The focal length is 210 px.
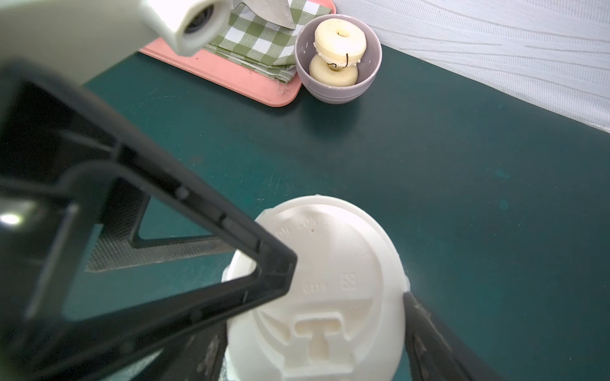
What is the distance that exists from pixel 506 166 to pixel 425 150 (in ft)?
0.406

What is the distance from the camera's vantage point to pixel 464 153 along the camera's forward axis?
327 mm

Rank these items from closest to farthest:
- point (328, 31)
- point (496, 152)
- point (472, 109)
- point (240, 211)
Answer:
point (240, 211) < point (328, 31) < point (496, 152) < point (472, 109)

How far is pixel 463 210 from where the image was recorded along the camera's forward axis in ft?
0.990

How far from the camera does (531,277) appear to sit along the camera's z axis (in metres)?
0.279

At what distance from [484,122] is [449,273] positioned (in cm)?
23.5

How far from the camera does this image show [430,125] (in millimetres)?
339

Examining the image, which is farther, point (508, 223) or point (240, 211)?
point (508, 223)

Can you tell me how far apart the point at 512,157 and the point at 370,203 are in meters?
0.236

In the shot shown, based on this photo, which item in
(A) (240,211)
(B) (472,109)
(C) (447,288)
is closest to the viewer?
(A) (240,211)

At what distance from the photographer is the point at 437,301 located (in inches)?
10.56

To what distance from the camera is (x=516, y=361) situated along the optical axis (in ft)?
0.828

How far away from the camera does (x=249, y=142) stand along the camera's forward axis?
0.323 meters

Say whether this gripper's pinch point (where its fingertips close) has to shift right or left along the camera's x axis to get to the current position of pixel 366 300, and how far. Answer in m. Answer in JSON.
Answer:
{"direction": "right", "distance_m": 0.026}

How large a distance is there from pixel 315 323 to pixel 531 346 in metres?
0.335

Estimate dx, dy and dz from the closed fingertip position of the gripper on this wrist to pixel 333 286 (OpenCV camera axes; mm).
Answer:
(12, -8, 3)

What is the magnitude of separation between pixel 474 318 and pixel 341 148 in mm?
266

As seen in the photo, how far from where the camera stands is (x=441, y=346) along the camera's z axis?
67 mm

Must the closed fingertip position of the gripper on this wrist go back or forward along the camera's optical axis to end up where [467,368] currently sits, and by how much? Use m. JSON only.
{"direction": "back", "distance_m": 0.036}

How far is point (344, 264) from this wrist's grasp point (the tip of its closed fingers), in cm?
2.5

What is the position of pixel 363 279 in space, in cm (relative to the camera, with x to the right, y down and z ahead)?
(2.6, 4.0, 10.0)

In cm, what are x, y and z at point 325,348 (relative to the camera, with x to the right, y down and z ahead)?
(0.8, 6.4, 9.2)

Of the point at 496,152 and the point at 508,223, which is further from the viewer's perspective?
the point at 496,152

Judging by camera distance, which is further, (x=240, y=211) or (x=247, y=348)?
(x=247, y=348)

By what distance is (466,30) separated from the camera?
0.324 m

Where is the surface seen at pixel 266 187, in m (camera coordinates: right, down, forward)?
(-0.058, -0.001, 0.304)

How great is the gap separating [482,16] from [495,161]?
0.195 metres
